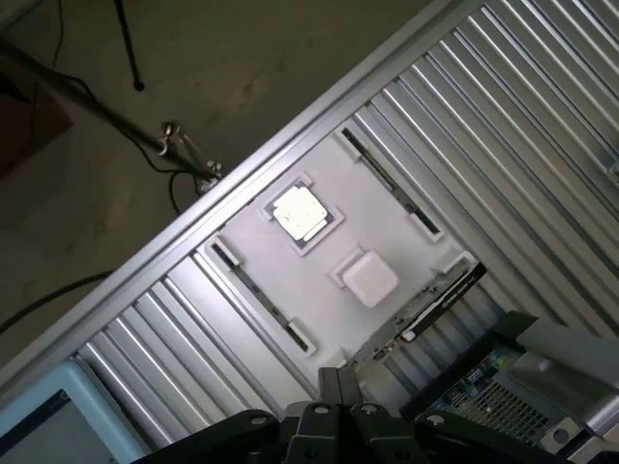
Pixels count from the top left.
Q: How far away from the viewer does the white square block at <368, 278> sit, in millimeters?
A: 240
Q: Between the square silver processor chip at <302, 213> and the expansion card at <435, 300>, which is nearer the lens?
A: expansion card
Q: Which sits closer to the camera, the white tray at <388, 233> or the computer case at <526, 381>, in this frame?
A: computer case
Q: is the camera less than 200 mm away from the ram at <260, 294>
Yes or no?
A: No
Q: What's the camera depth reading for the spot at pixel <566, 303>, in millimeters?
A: 387
